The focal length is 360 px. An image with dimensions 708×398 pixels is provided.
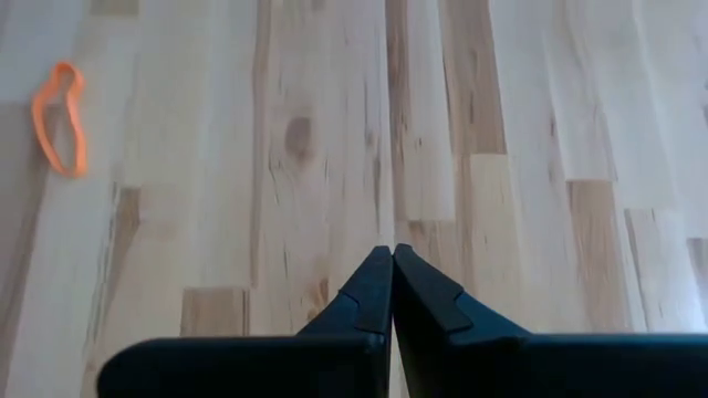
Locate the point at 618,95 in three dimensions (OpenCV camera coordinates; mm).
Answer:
(211, -85, 290)

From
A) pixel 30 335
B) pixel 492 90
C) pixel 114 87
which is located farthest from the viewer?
pixel 492 90

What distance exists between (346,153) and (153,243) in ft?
0.447

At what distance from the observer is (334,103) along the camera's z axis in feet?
0.847

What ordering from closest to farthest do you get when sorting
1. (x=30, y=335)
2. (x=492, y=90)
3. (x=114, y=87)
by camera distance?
(x=30, y=335), (x=114, y=87), (x=492, y=90)

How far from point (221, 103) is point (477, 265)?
0.208 m

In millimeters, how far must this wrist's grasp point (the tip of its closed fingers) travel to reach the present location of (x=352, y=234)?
130

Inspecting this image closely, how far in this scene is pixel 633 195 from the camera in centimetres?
27.1

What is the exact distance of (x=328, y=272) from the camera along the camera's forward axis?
23.0 centimetres

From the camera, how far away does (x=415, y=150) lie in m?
0.257

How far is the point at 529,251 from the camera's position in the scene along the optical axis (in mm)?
250

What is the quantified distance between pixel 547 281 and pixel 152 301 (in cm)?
25.6

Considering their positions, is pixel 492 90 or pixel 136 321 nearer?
pixel 136 321

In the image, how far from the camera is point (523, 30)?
11.58 inches

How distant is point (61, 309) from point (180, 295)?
66 millimetres

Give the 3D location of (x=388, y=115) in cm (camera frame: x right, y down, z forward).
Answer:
(2.0, -6.1, 26.1)

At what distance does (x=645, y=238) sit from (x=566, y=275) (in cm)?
7.3

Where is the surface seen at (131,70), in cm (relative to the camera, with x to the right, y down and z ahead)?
(-15.9, -8.9, 24.5)

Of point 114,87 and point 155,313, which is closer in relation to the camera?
point 155,313

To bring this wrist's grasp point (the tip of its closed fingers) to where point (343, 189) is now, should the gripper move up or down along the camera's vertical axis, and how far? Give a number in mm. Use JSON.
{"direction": "up", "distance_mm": 25}

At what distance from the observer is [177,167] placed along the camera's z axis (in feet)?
0.766

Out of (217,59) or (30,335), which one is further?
(217,59)

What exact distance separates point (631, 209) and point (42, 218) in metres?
0.400

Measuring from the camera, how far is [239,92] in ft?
0.824

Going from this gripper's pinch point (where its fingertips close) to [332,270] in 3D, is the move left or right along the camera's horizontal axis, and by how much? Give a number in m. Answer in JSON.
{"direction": "left", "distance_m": 0.029}

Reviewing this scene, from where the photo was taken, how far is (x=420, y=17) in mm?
285

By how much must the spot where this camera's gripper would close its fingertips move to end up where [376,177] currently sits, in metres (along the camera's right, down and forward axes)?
(0.000, -0.034, 0.140)
